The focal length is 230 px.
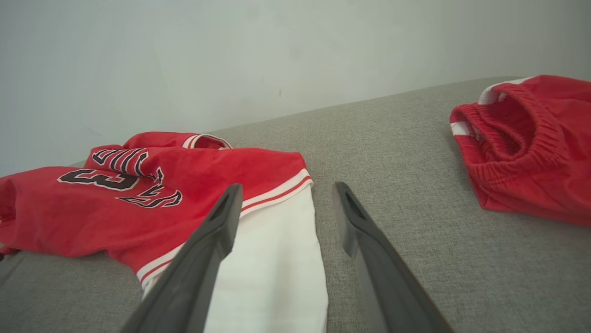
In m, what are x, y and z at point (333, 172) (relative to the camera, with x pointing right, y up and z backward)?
(0.038, -0.006, -0.225)

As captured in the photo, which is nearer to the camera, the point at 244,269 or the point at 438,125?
the point at 244,269

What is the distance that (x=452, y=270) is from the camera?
13.5 centimetres

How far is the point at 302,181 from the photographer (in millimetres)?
201

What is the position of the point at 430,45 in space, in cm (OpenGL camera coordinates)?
(26.1, 23.2, -42.5)

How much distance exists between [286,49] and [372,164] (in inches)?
13.67

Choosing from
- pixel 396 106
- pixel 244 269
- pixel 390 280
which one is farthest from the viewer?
pixel 396 106

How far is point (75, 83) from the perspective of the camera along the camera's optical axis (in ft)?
1.77

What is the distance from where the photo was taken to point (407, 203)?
17.7 centimetres

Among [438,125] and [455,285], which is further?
[438,125]

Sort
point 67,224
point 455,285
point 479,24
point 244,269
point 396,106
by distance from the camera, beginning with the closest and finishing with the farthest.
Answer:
point 455,285
point 244,269
point 67,224
point 396,106
point 479,24

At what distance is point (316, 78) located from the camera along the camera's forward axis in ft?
1.59

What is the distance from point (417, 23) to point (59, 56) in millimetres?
790

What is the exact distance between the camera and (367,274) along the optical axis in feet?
0.23

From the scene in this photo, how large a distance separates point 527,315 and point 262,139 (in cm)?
29.5

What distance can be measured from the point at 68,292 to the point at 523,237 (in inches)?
14.86

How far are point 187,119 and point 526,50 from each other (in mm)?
744

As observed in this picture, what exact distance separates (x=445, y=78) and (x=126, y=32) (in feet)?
2.21

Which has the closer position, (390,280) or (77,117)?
(390,280)

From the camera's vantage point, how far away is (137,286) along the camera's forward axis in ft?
0.62

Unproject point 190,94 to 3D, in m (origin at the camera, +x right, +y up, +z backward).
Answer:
(-0.245, 0.170, -0.532)

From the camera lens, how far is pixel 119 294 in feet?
0.62

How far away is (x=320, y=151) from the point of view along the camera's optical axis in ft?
0.85
